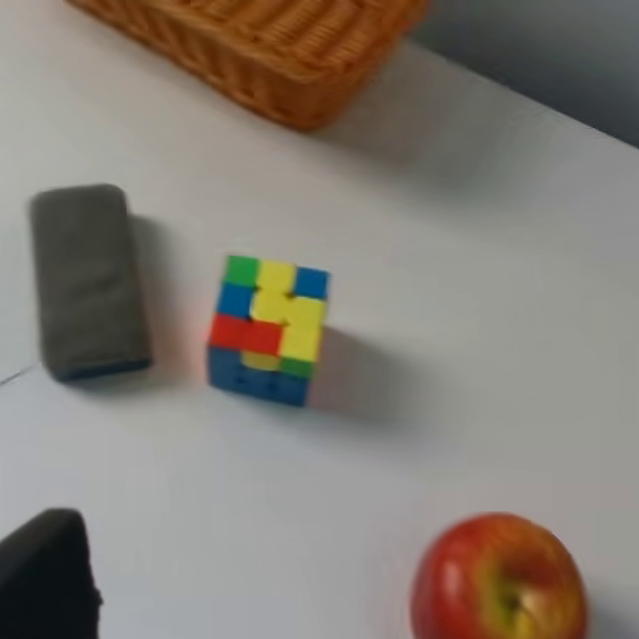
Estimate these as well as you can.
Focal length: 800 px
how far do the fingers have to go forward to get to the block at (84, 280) 31.3 centimetres
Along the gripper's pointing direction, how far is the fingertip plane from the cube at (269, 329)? 27.0 centimetres
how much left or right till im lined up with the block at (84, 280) Left: 16.2 centimetres
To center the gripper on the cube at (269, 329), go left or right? Left
